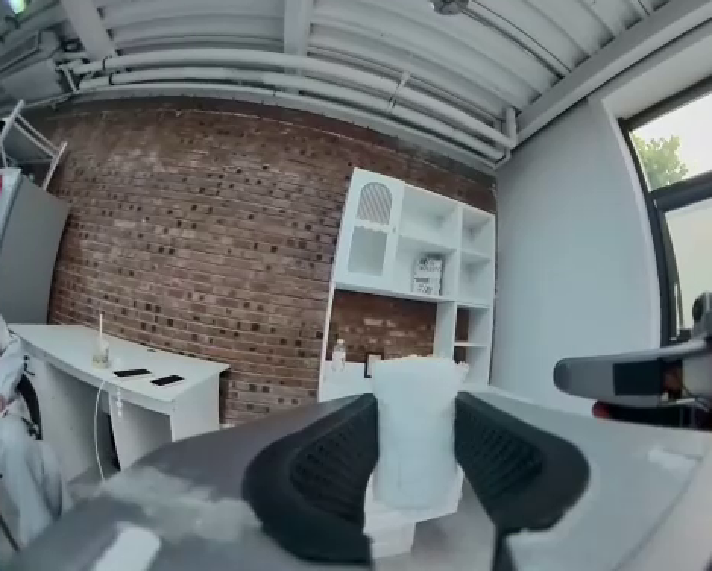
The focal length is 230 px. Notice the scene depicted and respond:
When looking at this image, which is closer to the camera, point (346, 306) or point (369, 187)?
point (369, 187)

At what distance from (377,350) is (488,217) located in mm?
1149

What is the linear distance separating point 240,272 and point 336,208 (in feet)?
2.31

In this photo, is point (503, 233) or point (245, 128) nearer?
point (245, 128)

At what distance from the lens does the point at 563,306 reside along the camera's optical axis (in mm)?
1041

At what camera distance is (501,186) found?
1663 millimetres

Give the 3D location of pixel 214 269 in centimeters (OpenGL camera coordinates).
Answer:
(-83.8, 8.5, -130.0)

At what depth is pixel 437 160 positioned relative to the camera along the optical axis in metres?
1.65

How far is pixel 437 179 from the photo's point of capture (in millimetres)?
1618

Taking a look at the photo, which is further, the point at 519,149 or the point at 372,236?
the point at 519,149

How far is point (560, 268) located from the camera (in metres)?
1.08

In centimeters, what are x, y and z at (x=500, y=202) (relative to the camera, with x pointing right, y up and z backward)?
(124.5, 73.5, -167.0)

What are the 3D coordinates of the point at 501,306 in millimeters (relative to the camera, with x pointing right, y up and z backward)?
(1126, -175, -1551)

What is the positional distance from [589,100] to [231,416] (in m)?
3.12

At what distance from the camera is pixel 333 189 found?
1.47 metres

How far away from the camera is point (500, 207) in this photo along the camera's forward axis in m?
1.67

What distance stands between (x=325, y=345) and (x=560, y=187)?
1791mm

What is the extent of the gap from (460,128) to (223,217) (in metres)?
1.85

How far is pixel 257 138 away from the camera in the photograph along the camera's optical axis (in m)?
1.41

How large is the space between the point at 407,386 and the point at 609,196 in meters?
1.65

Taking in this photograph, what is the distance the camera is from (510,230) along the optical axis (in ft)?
5.03
